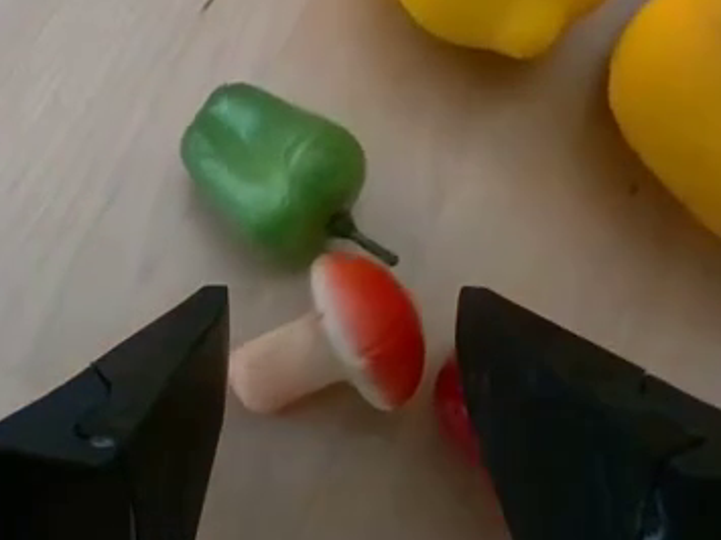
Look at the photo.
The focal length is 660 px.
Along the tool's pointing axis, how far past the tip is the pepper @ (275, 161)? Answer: 0.8 inches
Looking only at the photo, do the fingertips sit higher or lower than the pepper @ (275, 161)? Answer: lower
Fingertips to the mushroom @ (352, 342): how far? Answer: 0.2 inches
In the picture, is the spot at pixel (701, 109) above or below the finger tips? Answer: above
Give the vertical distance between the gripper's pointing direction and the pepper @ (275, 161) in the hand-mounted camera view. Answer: up 0.9 inches
